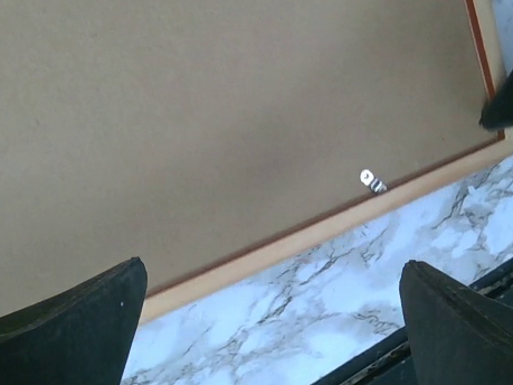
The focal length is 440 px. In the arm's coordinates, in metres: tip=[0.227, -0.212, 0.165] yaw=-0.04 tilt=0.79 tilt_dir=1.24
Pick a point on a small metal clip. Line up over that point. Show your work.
Small metal clip: pixel (369, 179)
Where the gripper would land: (220, 218)
Offset right in the picture: about 0.106 m
Offset up in the picture: about 0.025 m
Picture right, in the arm's axes = (cos(yaw), sin(yaw)) = (cos(-0.04), sin(-0.04)) = (0.999, -0.040)
Picture up, in the arm's axes = (-sin(yaw), cos(yaw)) = (0.040, 0.999)
Move = offset right * picture right + offset up * picture up = 0.106 * (0.999, -0.040) + 0.025 * (0.040, 0.999) = (0.107, 0.021) m
Goal = tip + move = (0.227, -0.212) + (0.107, 0.021) = (0.334, -0.191) m
Length of the move = sqrt(0.107^2 + 0.021^2) = 0.109 m
Already lined up (within 0.02 m)? 0.109 >= 0.02, so no
